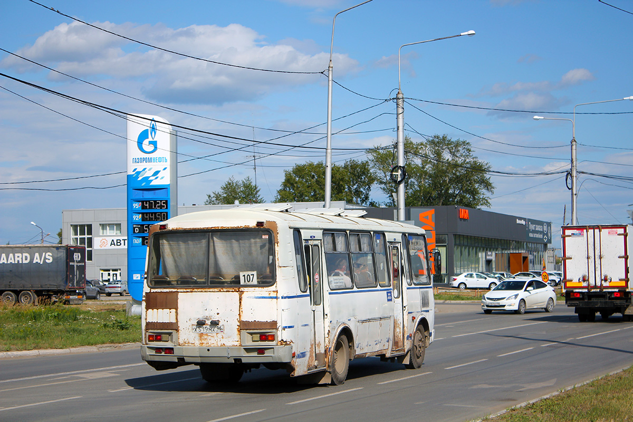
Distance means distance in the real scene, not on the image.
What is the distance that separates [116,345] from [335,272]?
1005 centimetres

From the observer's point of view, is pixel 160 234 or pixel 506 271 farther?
pixel 506 271

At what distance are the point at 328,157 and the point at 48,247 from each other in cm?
2840

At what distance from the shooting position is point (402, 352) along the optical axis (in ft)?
44.0

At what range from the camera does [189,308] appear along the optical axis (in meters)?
10.5

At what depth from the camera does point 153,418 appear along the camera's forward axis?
866cm

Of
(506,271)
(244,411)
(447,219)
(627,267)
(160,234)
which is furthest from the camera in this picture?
(506,271)

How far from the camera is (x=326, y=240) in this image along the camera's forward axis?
11.6 meters

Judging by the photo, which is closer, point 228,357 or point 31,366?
point 228,357

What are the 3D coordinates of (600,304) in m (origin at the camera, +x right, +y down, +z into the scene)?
(10.62, 3.48, 26.03)

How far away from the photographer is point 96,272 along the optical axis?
76.1 m

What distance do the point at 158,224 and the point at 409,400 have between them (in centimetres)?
472

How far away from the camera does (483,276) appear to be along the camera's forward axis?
59.1 metres

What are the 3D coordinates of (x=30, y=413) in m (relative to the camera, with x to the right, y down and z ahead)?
(-3.76, 2.66, 9.16)

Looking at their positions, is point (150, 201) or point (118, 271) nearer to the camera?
point (150, 201)

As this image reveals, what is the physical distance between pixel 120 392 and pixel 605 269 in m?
20.4

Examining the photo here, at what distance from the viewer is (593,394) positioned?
9.55 m

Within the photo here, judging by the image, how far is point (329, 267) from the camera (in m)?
11.6

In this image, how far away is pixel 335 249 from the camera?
11812 mm

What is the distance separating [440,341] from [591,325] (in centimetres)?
842

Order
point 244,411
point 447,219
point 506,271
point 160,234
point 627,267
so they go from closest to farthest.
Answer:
point 244,411 < point 160,234 < point 627,267 < point 447,219 < point 506,271

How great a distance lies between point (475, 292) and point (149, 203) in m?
30.9

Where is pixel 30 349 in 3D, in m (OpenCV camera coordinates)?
(-7.26, 3.53, 17.67)
